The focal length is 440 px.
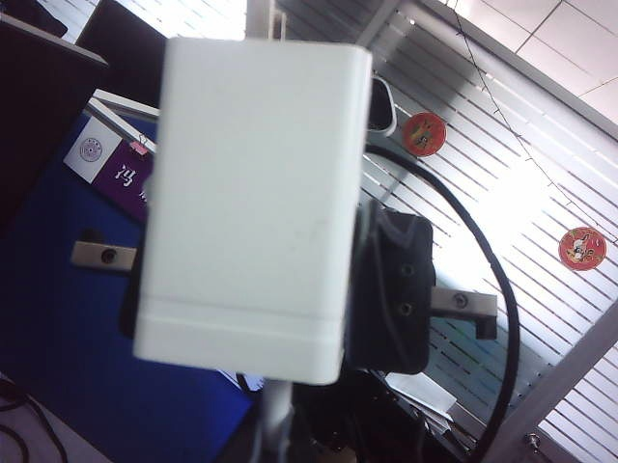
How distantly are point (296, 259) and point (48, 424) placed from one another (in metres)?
0.816

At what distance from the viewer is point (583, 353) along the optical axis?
5.667ft

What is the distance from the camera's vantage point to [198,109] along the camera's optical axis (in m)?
0.077

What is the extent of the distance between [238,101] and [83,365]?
0.775 m

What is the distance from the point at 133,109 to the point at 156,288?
0.835 meters

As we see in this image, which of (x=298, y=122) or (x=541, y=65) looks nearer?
(x=298, y=122)

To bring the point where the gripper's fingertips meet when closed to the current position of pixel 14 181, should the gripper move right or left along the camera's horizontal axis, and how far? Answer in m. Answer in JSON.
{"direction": "left", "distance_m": 0.284}

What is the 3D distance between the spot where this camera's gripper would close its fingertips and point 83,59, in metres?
0.410

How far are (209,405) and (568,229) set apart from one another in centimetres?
158.6

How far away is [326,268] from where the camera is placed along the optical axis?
3.06 inches

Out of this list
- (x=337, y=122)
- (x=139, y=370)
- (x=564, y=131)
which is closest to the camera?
(x=337, y=122)

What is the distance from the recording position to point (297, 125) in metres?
0.074

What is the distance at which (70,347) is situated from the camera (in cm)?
71.5

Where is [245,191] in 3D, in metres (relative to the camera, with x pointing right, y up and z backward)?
(-0.013, 0.007, -0.079)

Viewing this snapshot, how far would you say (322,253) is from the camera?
0.255 ft

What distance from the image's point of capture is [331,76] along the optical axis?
0.235ft

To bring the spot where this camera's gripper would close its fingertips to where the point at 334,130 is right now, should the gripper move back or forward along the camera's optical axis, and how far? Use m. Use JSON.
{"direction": "back", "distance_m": 0.021}

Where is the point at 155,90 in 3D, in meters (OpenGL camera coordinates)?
(-0.430, 0.380, -1.173)

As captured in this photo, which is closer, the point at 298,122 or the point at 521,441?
the point at 298,122

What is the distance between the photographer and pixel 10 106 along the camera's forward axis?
360 millimetres

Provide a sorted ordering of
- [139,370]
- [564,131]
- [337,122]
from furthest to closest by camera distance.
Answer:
[564,131] → [139,370] → [337,122]

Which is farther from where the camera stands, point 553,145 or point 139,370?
point 553,145

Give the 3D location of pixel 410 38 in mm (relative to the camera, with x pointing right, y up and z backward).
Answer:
(379, 790, -1786)

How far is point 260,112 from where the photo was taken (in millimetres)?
75

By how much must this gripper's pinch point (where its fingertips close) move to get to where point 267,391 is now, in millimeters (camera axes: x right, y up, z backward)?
(-1, 3, 0)

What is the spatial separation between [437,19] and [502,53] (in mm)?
288
